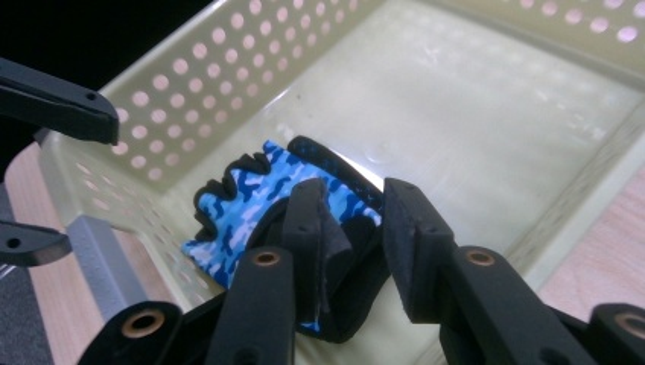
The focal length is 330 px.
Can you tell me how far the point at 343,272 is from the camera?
0.152 metres

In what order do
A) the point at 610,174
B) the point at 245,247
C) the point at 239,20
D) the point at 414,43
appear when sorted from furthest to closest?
1. the point at 414,43
2. the point at 239,20
3. the point at 245,247
4. the point at 610,174

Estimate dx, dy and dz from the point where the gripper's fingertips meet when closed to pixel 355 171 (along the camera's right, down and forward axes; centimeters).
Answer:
(1.1, -1.3, 8.0)

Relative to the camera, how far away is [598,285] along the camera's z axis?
0.510 ft

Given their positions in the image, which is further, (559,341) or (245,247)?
(245,247)

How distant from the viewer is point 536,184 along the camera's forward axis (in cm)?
18.2

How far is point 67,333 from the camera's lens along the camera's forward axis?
21.2 centimetres

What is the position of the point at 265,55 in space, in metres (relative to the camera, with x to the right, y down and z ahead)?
(-0.040, -0.089, 0.232)

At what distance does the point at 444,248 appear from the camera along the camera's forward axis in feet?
0.237

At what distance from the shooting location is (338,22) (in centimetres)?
25.9

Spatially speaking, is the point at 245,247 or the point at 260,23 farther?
the point at 260,23

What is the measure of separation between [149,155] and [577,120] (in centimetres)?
26.4

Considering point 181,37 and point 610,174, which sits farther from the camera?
point 181,37

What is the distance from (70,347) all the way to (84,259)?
0.123 metres

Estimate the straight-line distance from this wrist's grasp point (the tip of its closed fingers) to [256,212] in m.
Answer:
0.089

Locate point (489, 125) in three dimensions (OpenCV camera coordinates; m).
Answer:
(0.104, -0.035, 0.205)

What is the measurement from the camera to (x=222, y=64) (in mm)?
215

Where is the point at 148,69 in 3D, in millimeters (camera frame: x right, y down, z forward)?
(-99, -64, 187)

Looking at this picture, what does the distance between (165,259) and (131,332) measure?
0.394ft

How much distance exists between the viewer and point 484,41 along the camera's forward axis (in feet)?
0.765

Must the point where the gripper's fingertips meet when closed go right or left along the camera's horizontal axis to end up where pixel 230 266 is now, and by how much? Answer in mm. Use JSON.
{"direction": "left", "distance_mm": 58}

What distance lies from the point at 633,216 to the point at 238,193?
208 mm

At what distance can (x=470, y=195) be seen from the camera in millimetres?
189

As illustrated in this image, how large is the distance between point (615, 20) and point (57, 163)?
0.312 meters

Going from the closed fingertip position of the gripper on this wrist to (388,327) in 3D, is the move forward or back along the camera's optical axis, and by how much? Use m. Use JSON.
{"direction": "forward", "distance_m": 0.056}

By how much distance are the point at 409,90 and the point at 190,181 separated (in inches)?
6.68

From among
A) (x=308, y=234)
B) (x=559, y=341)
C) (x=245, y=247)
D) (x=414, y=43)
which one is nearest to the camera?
(x=559, y=341)
